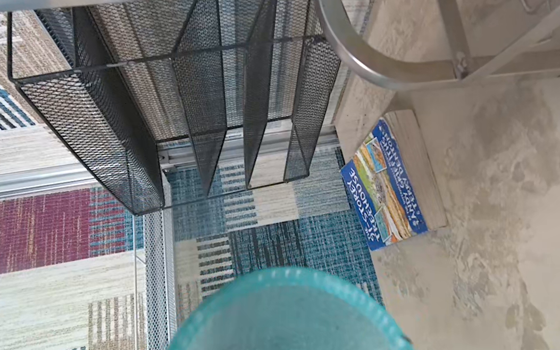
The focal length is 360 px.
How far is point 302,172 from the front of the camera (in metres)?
0.618

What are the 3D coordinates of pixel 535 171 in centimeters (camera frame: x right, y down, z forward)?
(18.6, -0.2, 24.8)

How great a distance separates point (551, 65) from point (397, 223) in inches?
10.25

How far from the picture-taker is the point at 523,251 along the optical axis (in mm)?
270

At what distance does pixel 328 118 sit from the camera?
734 millimetres

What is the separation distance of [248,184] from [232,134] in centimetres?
13.0

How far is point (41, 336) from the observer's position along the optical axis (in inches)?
24.52

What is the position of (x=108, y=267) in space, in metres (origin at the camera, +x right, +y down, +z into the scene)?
(-0.308, 0.158, 0.672)

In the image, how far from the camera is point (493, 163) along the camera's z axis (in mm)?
289

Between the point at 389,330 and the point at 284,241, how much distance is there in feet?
2.071

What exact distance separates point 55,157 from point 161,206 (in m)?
0.236

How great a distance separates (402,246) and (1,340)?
26.07 inches

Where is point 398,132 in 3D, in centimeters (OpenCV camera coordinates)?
(13.3, -4.3, 39.1)

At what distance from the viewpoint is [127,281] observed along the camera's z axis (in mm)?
663

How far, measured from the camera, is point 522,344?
0.284 meters

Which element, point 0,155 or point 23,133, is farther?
point 0,155

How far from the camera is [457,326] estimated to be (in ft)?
1.239

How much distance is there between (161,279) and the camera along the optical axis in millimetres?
644

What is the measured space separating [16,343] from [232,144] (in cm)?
47.6

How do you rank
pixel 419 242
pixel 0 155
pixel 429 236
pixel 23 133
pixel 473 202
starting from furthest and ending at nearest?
pixel 0 155 > pixel 23 133 > pixel 419 242 > pixel 429 236 > pixel 473 202

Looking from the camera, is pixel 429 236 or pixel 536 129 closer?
pixel 536 129

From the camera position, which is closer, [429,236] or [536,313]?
[536,313]

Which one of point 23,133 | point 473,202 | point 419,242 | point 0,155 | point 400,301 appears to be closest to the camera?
point 473,202
